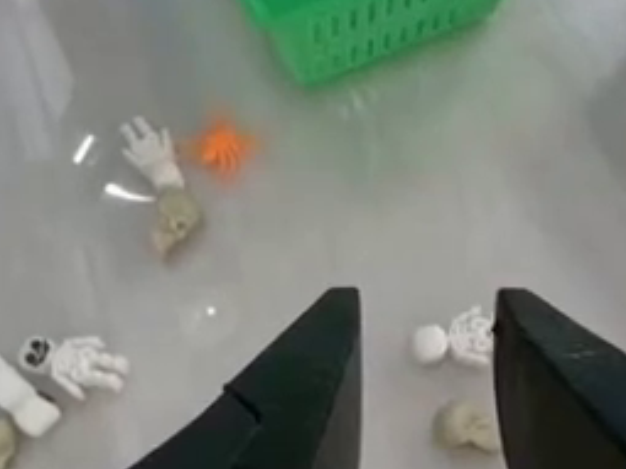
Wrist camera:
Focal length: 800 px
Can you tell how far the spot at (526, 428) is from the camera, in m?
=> about 0.091 m
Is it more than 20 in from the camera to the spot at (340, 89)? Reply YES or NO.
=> NO
